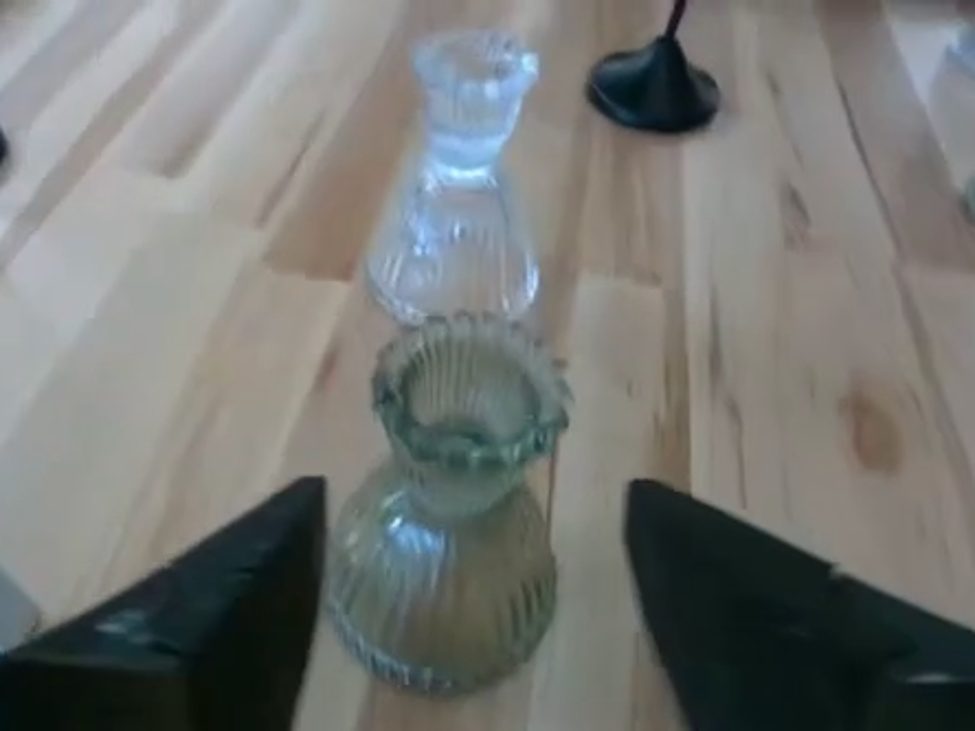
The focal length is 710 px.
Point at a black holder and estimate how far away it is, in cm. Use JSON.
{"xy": [653, 91], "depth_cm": 36.3}
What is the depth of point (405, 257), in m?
0.276
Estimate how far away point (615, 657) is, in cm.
20.1
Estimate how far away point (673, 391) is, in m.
0.261
